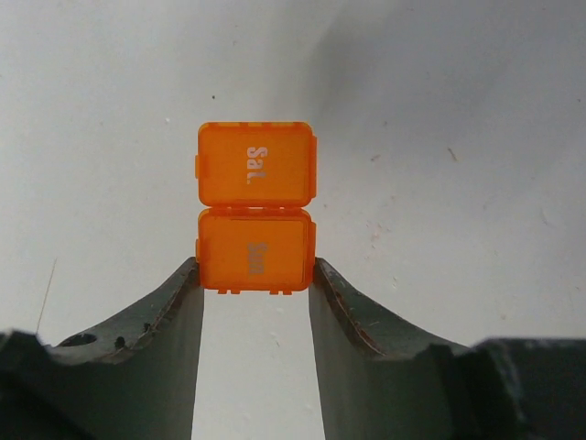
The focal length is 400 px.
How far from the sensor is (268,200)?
129mm

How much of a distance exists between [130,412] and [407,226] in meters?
0.168

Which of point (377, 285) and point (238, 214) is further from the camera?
point (377, 285)

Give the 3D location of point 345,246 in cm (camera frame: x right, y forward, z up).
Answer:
(2.6, 20.4, -1.3)

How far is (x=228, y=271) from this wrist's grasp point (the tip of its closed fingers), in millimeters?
20

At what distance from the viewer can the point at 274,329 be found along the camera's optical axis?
0.675ft

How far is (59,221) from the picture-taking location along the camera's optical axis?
0.675ft

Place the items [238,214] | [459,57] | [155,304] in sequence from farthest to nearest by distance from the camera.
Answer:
[459,57]
[238,214]
[155,304]

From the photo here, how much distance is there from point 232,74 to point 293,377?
161 mm

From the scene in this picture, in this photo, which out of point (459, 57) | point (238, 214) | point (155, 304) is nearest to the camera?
point (155, 304)

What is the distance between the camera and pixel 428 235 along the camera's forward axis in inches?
8.03

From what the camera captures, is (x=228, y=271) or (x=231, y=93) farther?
(x=231, y=93)

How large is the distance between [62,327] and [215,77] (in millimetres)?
160

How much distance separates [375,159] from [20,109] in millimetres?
194

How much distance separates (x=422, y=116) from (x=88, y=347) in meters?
0.185

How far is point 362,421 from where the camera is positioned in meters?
0.077

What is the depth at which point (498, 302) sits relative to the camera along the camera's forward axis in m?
0.204

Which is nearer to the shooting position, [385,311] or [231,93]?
[385,311]

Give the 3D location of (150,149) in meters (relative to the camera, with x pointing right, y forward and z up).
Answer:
(-0.076, 0.204, 0.037)

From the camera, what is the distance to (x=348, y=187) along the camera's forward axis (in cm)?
20.4

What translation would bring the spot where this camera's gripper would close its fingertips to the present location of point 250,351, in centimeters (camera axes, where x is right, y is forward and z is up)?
(-0.9, 5.7, -5.2)

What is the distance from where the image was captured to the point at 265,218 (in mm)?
130

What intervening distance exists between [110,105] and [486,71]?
19.4 centimetres

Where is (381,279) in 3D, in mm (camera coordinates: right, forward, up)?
(44, 205, -30)

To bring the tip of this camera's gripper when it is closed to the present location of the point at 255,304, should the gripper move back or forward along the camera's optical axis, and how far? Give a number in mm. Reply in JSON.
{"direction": "forward", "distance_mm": 57}

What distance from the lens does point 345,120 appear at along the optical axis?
203 mm

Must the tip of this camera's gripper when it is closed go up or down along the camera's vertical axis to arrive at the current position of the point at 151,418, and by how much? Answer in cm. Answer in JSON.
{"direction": "down", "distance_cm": 2.0}
